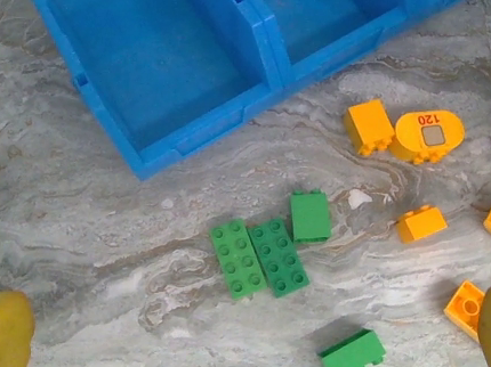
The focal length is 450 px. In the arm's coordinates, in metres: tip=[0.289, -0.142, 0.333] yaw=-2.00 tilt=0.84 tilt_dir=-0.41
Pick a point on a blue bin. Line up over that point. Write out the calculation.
Blue bin: at (207, 119)
Going straight down, the gripper lands at: (261, 326)
Error right in the picture ≈ -0.045 m
Error up in the picture ≈ 0.170 m
Picture right, in the arm's axes = (cos(yaw), sin(yaw)) = (cos(-2.00), sin(-2.00)) = (-0.416, -0.909)
Picture up, in the arm's axes = (-sin(yaw), cos(yaw)) = (0.909, -0.416)
Move = error right · picture right + error up · picture up = -0.045 · (-0.416, -0.909) + 0.170 · (0.909, -0.416) = (0.173, -0.030) m
New position = tip + move = (0.289, -0.142) + (0.173, -0.030) = (0.462, -0.172) m
Length of the move = √(0.173² + (-0.030)²) = 0.176 m
Lined up to begin with (within 0.02 m)? 0.176 ≥ 0.02, so no
